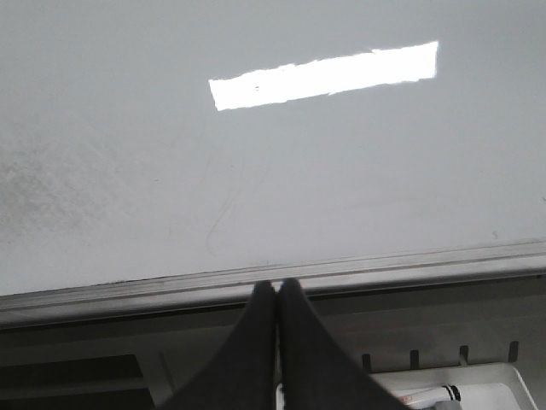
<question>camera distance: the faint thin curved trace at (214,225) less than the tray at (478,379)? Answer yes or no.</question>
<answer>yes</answer>
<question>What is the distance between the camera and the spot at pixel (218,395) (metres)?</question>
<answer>It's about 0.064 m away.</answer>
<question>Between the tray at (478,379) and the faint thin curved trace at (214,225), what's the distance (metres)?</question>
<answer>~0.258 m</answer>
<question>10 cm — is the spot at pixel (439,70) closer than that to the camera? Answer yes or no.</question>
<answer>no</answer>
